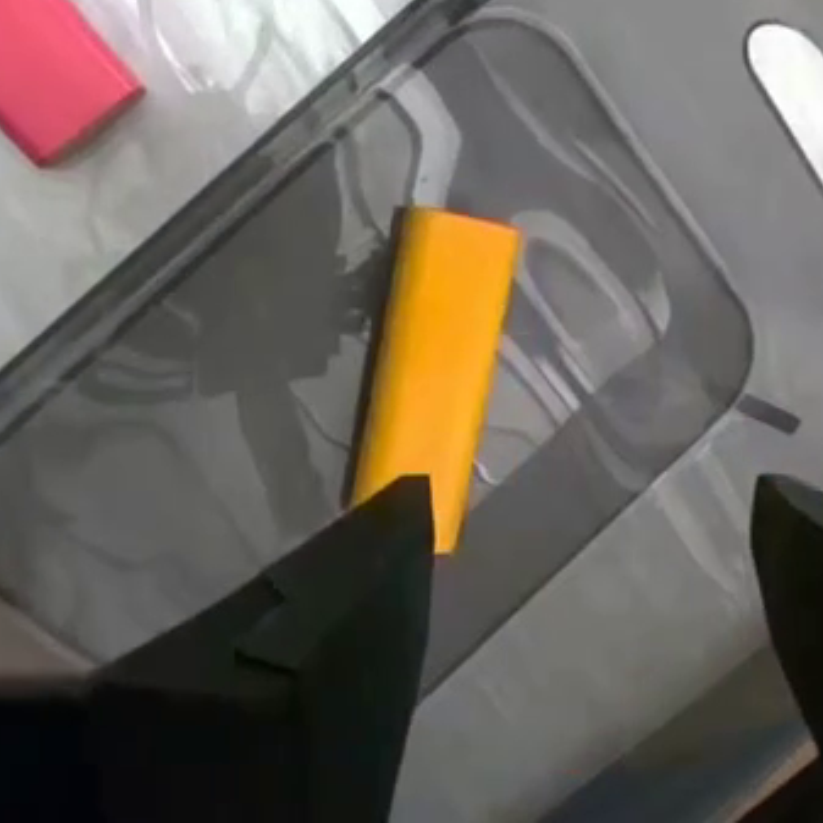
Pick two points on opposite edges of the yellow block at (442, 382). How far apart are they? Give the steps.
Real span ≈ 2.7 cm
Opposite edges: (373, 368), (491, 392)
Span in the image = √((491 - 373)² + (392 - 368)²) = 120 px
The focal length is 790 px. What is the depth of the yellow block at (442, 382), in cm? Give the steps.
Depth = focal length · real span / span in the image = 790 · 2.7 / 120 = 17.8 cm
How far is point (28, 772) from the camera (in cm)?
3.5
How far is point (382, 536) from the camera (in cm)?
8.5
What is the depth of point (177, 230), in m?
0.171
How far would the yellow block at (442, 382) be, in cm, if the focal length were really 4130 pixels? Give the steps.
Depth = focal length · real span / span in the image = 4130 · 2.7 / 120 = 92.9 cm
